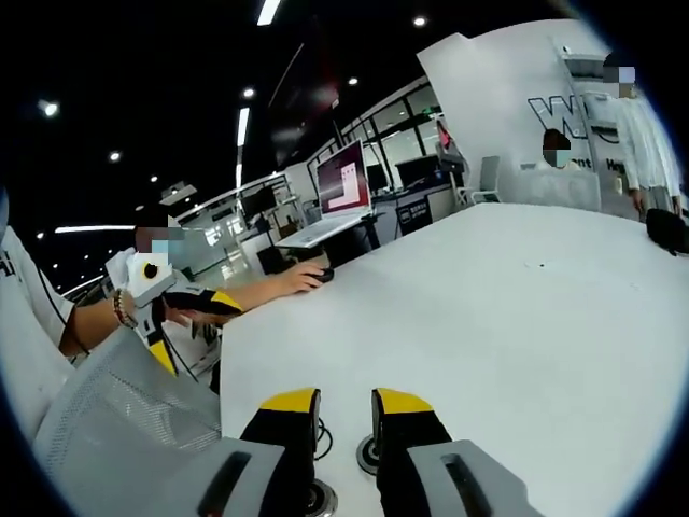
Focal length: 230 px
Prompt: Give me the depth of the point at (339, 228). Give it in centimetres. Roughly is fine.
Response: 61

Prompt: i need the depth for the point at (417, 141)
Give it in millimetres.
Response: 2889

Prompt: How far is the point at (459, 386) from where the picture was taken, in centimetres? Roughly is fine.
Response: 20

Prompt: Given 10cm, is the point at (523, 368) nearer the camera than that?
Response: no

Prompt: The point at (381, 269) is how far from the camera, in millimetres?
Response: 539

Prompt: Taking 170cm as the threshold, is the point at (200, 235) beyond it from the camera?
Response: yes

